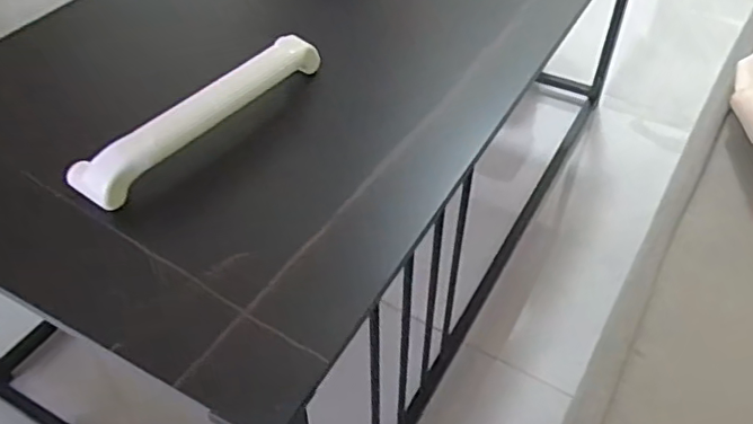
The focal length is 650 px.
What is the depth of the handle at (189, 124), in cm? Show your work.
Edges: (82, 195), (317, 50)
Real span ≈ 27.9 cm
Apparent span = √((317 − 82)² + (195 − 50)²) = 276 px
Distance = focal length × real span ÷ apparent span = 650 × 27.9 ÷ 276 = 65.7 cm
